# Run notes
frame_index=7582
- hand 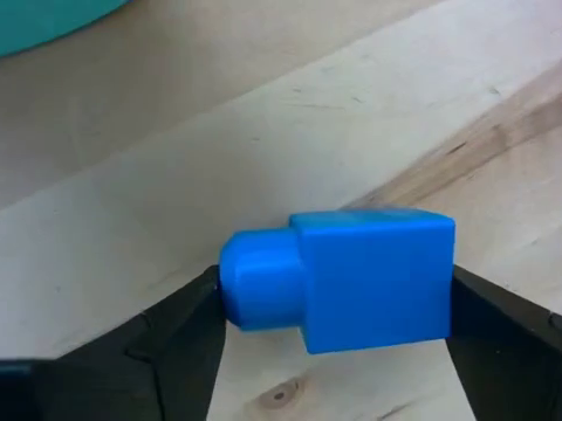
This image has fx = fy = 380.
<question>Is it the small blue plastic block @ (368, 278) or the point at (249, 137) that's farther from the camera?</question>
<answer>Farther: the point at (249, 137)</answer>
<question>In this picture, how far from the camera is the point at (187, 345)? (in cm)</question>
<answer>Its depth is about 7.3 cm.</answer>
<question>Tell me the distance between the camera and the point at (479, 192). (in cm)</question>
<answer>It's roughly 12.6 cm from the lens.</answer>
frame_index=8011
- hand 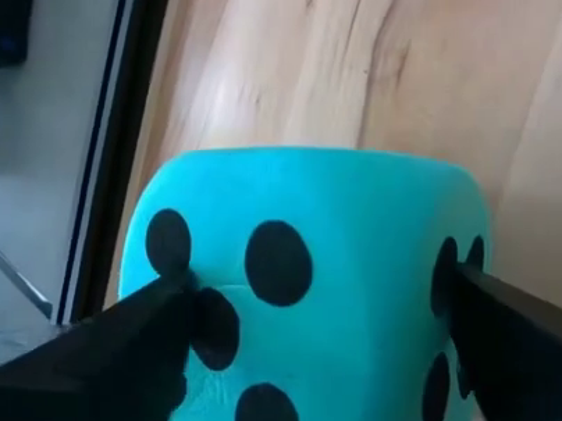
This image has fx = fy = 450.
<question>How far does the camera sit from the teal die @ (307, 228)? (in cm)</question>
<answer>That's 8.2 cm.</answer>
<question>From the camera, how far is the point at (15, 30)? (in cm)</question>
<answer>Roughly 217.4 cm.</answer>
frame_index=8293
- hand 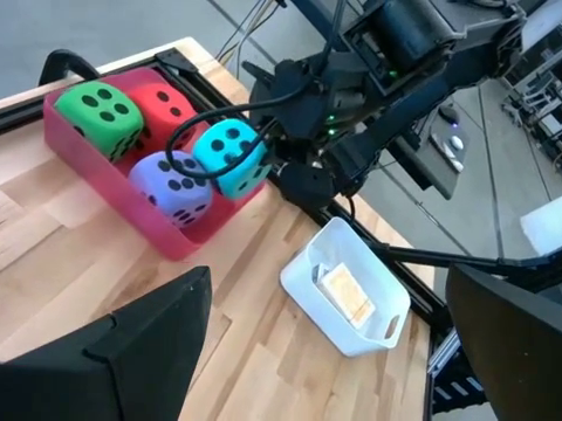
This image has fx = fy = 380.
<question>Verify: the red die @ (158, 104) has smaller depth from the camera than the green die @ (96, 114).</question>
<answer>nope</answer>
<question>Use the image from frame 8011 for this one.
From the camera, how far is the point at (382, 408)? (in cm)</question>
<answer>7.9 cm, roughly.</answer>
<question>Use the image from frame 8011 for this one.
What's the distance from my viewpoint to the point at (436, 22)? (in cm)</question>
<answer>Its depth is about 14.0 cm.</answer>
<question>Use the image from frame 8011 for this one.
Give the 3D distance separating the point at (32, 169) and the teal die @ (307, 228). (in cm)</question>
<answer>Roughly 238.6 cm.</answer>
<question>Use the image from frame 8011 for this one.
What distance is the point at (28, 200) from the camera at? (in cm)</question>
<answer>The point at (28, 200) sits about 216.2 cm away.</answer>
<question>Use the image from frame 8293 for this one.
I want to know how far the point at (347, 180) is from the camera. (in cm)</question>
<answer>It's about 62.3 cm away.</answer>
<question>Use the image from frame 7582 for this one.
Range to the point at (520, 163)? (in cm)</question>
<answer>The point at (520, 163) sits about 12.6 cm away.</answer>
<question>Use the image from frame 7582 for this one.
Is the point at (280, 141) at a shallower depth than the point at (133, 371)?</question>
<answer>nope</answer>
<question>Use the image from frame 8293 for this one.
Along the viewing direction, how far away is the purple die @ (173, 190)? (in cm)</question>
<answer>Estimated at 46.0 cm.</answer>
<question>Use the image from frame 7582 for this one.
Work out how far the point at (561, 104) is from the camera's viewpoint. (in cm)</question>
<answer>Approximately 12.6 cm.</answer>
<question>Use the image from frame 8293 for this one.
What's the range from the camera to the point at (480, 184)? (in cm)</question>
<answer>I'd estimate 409.8 cm.</answer>
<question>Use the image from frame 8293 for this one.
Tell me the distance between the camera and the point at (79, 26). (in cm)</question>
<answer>Around 197.1 cm.</answer>
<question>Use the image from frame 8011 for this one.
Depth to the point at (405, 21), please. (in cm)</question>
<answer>The depth is 14.6 cm.</answer>
